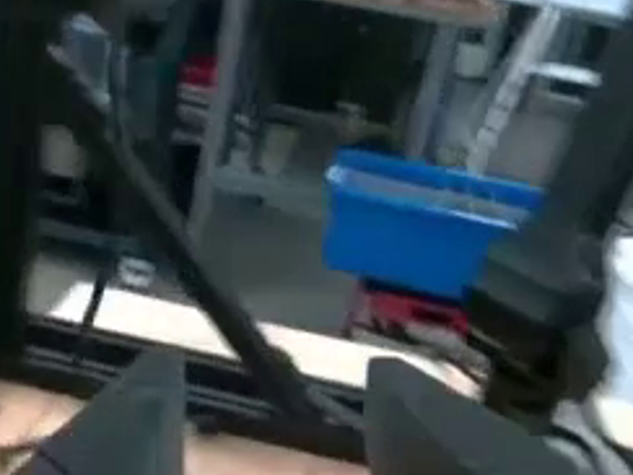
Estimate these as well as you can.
[INFO] proximity winner point column 73, row 250 vs point column 304, row 403: point column 304, row 403
[INFO] further back: point column 364, row 294 or point column 273, row 250: point column 273, row 250
[INFO] distance from camera to point column 535, row 315 (centimeters): 52
